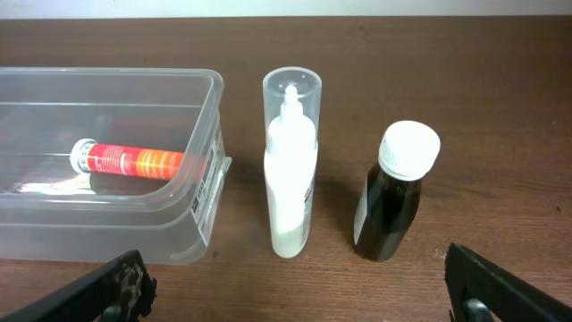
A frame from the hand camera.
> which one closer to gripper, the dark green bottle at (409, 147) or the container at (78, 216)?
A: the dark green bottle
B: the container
A
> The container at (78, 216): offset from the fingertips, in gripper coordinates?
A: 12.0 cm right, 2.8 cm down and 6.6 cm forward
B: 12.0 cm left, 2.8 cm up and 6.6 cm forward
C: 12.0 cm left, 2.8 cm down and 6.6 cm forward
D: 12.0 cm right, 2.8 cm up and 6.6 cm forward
C
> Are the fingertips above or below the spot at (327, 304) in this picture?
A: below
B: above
B
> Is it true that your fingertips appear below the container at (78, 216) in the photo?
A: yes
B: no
A
